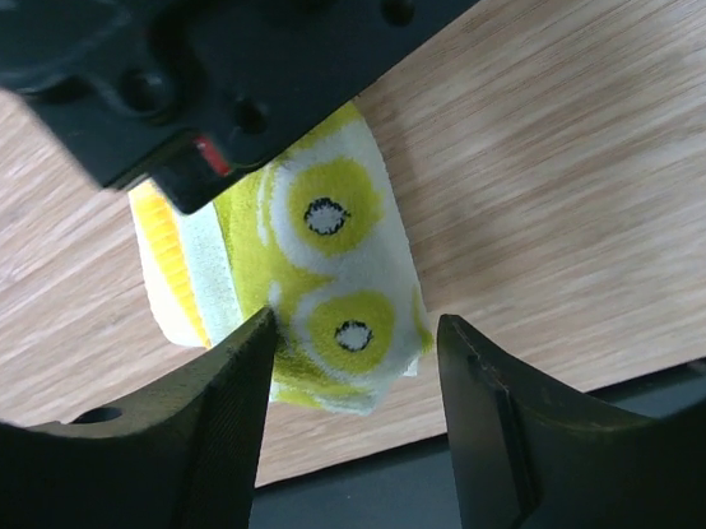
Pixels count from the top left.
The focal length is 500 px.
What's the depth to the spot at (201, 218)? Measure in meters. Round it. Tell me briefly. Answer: Seen from the camera, the spot at (201, 218) lies at a depth of 0.16 meters.
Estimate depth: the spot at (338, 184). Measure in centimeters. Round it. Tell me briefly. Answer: The z-distance from the camera to the spot at (338, 184) is 13 centimeters.
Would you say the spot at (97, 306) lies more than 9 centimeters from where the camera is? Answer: Yes
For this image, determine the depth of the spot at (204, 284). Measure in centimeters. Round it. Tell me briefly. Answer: The spot at (204, 284) appears at a camera distance of 17 centimeters.
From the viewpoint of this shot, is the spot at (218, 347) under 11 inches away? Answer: Yes
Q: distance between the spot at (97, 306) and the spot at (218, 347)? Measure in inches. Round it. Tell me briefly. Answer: Taking depth into account, the spot at (97, 306) and the spot at (218, 347) are 5 inches apart.
